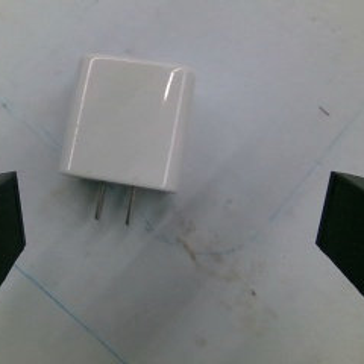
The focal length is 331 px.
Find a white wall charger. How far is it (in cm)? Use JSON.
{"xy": [128, 126], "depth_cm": 12.8}
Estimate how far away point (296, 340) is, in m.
0.141
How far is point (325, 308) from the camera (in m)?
0.141
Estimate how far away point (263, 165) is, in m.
0.147
